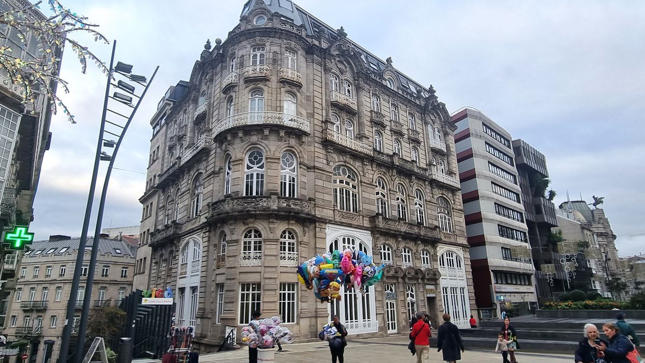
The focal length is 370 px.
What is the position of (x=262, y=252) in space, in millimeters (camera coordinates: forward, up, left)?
(21211, -4012, 3402)

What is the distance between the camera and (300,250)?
73.5 feet

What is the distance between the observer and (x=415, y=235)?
30.1 m

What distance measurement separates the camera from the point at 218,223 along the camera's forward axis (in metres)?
23.1

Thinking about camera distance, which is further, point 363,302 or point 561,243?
point 561,243

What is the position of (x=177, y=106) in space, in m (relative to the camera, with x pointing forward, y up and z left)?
(37.15, 7.52, 14.63)

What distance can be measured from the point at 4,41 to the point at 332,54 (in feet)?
66.2

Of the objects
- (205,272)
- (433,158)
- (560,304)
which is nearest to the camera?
(205,272)

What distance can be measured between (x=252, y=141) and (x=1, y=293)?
19.1 meters

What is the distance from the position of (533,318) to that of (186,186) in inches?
1194

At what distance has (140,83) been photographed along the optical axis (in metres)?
12.8

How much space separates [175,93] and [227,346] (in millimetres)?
28664

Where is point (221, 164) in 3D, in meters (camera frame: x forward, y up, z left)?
(24.95, 1.12, 6.78)

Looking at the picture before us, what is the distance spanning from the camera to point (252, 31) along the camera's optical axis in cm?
2568

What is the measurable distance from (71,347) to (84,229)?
29.7 meters

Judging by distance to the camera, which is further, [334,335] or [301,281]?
[301,281]

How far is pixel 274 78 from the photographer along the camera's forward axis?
25068 millimetres

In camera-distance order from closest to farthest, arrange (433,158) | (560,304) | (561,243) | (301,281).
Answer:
(301,281), (560,304), (433,158), (561,243)

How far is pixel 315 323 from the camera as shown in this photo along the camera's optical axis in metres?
21.9

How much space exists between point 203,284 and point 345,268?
47.1 feet

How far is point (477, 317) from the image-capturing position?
3505cm

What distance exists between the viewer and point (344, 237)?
25.5 meters
